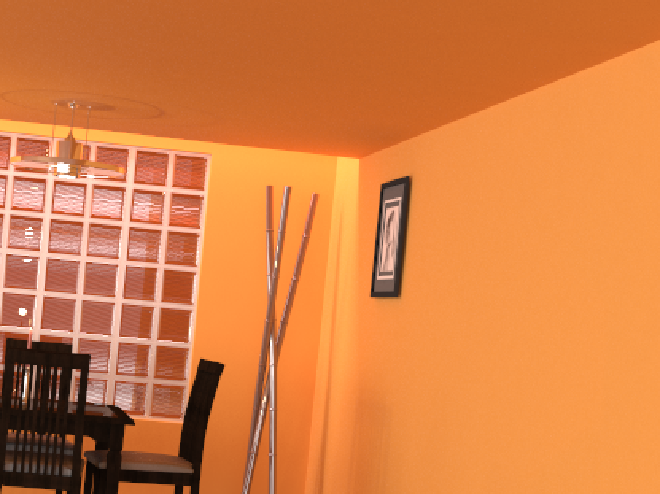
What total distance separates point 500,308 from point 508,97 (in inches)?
25.5

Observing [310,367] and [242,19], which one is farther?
[310,367]

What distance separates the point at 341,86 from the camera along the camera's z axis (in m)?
4.46

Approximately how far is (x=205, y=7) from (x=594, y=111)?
3.50 feet

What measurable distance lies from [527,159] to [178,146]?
8.39 ft

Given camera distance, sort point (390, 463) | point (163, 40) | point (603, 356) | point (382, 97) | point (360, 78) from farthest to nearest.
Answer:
point (390, 463) → point (382, 97) → point (360, 78) → point (163, 40) → point (603, 356)

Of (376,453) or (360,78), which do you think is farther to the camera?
(376,453)

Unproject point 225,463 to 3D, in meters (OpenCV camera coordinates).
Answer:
(-0.48, 1.00, 6.46)

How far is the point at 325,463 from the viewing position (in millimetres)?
6224

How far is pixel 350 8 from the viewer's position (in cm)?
340

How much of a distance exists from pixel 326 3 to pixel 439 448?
6.13ft

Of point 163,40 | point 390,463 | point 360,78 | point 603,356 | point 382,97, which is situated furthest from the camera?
point 390,463

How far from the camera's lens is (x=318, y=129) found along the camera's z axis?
5.43m

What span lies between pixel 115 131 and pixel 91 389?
1.22 m

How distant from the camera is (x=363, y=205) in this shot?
6.07m

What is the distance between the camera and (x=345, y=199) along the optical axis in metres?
6.39

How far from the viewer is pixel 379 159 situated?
5.90 meters

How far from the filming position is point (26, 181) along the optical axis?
20.7 feet

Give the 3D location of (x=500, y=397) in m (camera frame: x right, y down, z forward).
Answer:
(0.50, 0.45, 4.23)

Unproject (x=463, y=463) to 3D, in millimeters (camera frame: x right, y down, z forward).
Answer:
(418, 681, 4476)

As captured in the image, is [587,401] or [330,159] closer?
[587,401]

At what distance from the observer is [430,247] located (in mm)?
5078

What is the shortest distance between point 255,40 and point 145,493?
10.2ft
